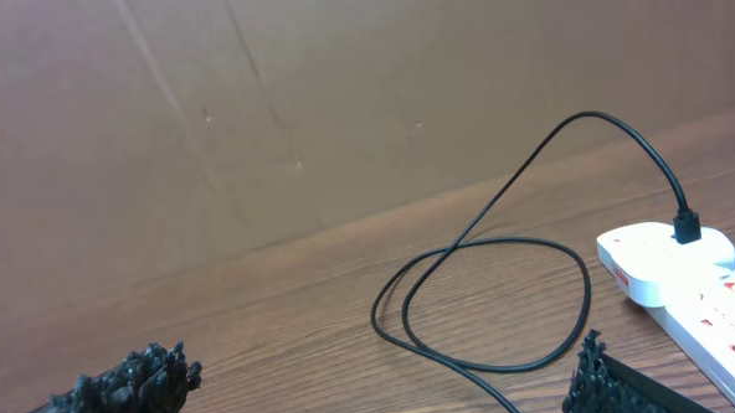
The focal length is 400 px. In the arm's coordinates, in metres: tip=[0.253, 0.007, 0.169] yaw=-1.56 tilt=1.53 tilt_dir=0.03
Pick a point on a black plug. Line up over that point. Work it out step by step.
Black plug: pixel (687, 221)
Going straight down, the gripper lands: below the picture
Offset right in the picture ≈ 0.178 m
Offset up in the picture ≈ 0.172 m
Picture right, in the arm's axes = (cos(yaw), sin(yaw)) = (cos(-1.56), sin(-1.56)) = (0.011, -1.000)
Picture up, in the arm's axes = (-sin(yaw), cos(yaw)) = (1.000, 0.011)
Move = offset right * picture right + offset up * picture up = 0.178 * (0.011, -1.000) + 0.172 * (1.000, 0.011) = (0.174, -0.176) m
New position = tip + move = (0.253, 0.007) + (0.174, -0.176) = (0.427, -0.169) m
Distance to move = sqrt(0.174^2 + (-0.176)^2) = 0.247 m
Lined up to begin with (within 0.02 m)? 0.247 >= 0.02, so no
